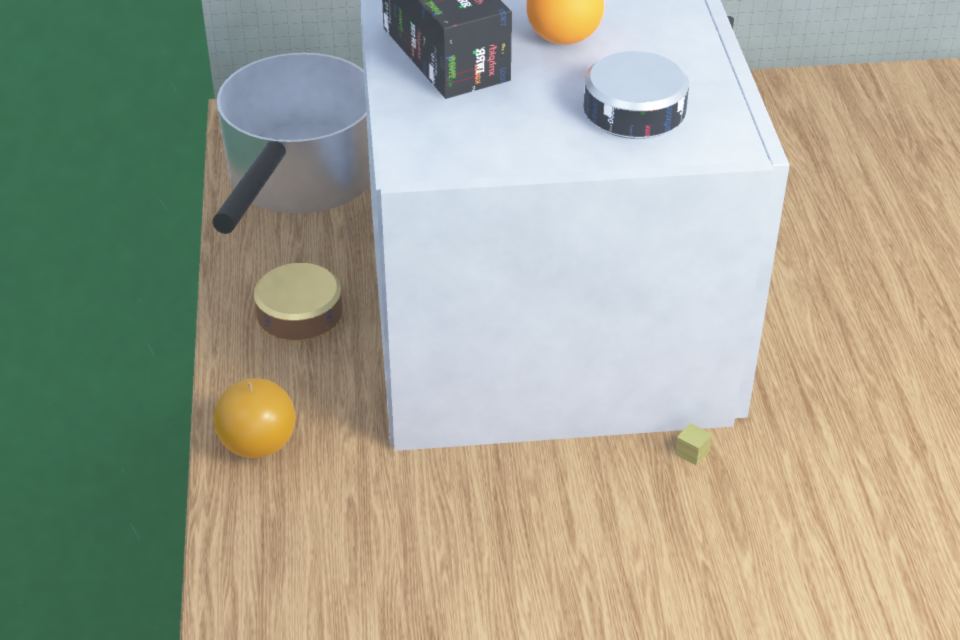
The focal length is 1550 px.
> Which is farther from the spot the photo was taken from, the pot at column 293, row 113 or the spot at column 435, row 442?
The pot at column 293, row 113.
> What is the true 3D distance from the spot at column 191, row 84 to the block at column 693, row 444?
Around 1.86 m.
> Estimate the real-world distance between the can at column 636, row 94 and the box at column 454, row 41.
Around 0.16 m.
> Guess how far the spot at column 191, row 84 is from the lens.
Around 2.98 m.
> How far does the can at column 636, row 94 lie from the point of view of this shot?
Around 1.24 m.
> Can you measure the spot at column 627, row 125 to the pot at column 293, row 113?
Around 0.62 m.
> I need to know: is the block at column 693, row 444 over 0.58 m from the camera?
Yes.
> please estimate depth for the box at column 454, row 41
Around 1.27 m.
